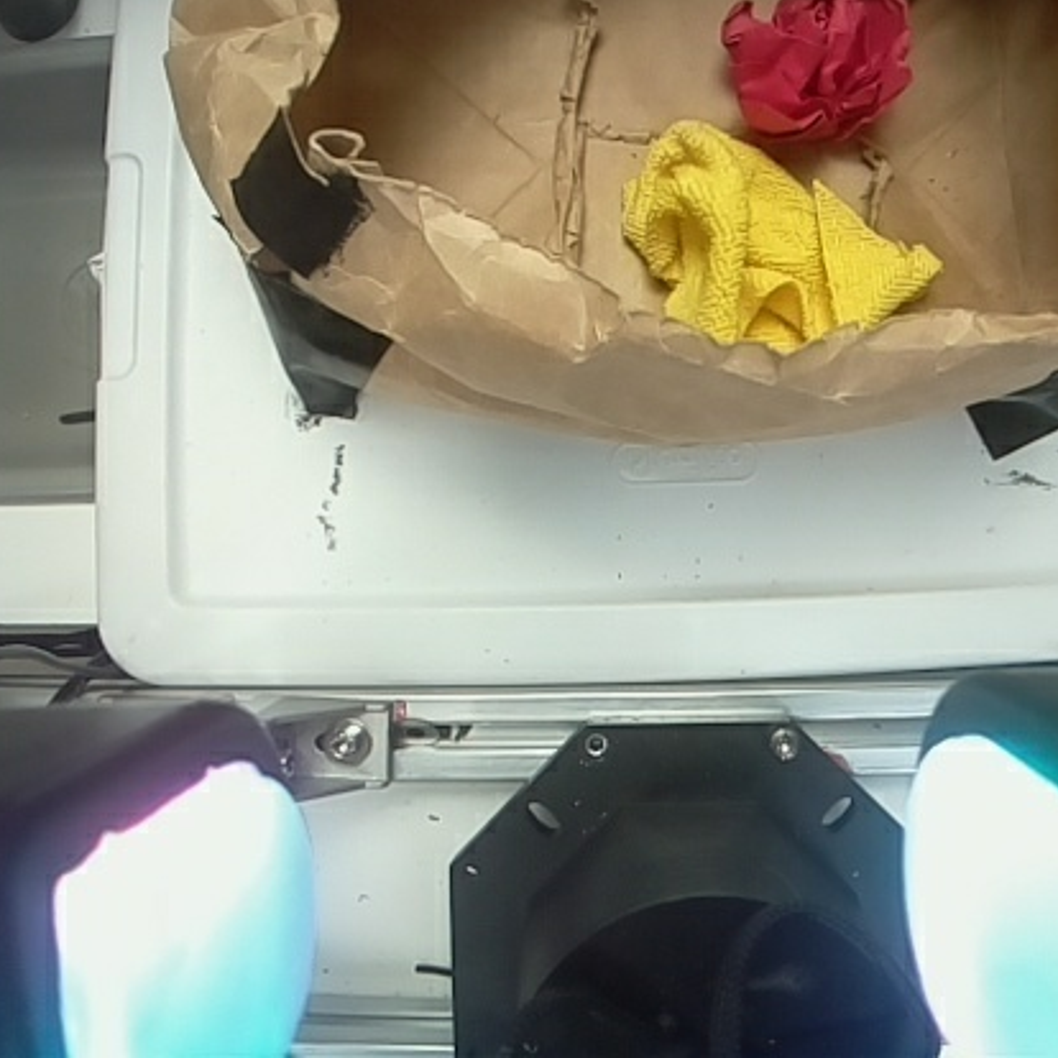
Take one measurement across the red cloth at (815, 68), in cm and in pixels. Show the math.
True size ≈ 5.6 cm
Endpoints: (732, 81), (907, 55)
Size in pixels = √((907 - 732)² + (81 - 55)²) = 177 px
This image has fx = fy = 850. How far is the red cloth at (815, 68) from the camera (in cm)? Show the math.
Distance = focal length · true size / size in pixels = 850 · 5.6 / 177 = 26.9 cm
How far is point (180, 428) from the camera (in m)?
0.30
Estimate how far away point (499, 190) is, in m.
0.30
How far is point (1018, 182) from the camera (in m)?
0.29
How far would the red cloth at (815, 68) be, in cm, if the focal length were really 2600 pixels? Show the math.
Distance = focal length · true size / size in pixels = 2600 · 5.6 / 177 = 82.3 cm
